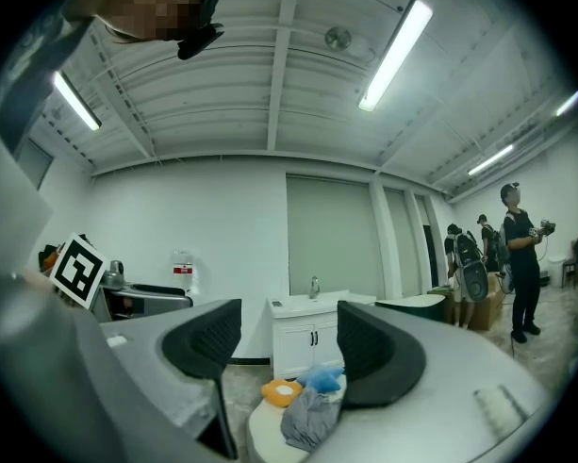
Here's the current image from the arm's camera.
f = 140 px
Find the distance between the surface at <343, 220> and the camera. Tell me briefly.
The surface at <343, 220> sits about 2.08 meters away.
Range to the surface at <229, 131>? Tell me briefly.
1.57 meters or so.
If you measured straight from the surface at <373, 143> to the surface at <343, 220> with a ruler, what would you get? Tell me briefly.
It's about 1.32 meters.
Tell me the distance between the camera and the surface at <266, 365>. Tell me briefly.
Roughly 1.20 meters from the viewpoint.
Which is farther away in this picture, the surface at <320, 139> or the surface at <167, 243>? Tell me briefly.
The surface at <320, 139>.
